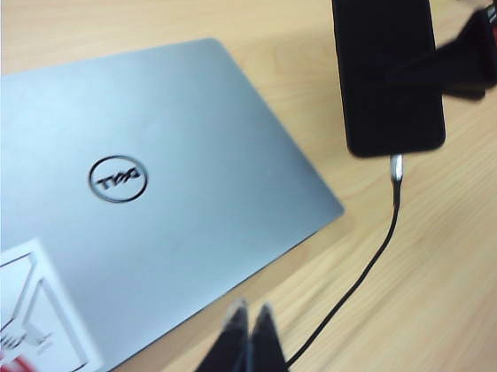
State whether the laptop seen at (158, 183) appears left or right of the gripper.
Left!
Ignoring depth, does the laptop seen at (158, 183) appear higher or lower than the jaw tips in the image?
In the image, the laptop seen at (158, 183) appears higher than the jaw tips.
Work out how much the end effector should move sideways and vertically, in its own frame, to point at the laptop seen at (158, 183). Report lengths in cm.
It's 9.5 centimetres left and 8.7 centimetres down in the gripper's frame.
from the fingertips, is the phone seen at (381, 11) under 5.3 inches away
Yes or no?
no
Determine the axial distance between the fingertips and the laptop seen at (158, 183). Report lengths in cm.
Close to 19.7 centimetres.
